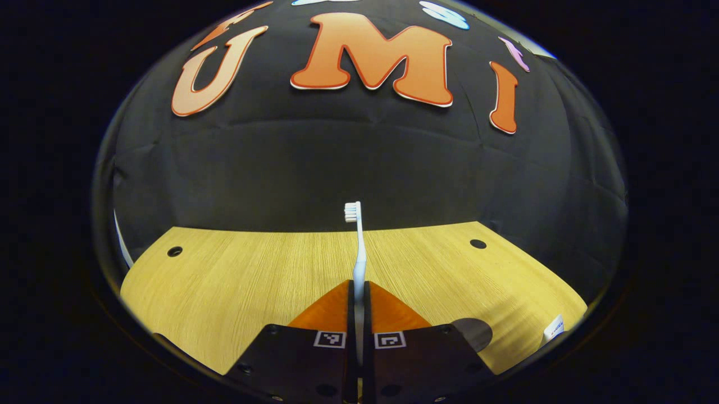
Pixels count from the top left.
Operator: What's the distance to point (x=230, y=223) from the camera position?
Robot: ~41.1cm
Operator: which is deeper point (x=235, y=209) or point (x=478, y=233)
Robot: Point (x=478, y=233)
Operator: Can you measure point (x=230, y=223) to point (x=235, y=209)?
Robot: ~6.1cm
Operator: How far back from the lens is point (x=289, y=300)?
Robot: ~25.5cm
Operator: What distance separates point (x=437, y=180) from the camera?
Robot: ~44.1cm
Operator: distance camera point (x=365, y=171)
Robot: ~40.6cm
